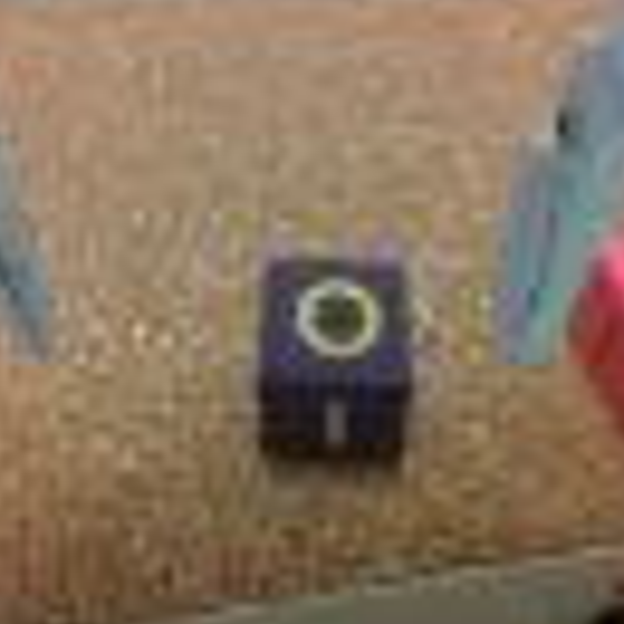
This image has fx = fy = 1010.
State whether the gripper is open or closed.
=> Open
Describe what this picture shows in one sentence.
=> A blurry close-up shows a dark cube with yellow markings on a speckled brown surface between two pale gripper fingers, with part of a reddish block at the right edge.
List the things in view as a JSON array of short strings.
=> ["purple block with yellow markings", "pinkish-red block", "two light grey gripper fingers", "speckled brown surface", "pale strip along the bottom edge"]
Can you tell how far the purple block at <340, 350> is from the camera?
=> Roughly 8.8 inches
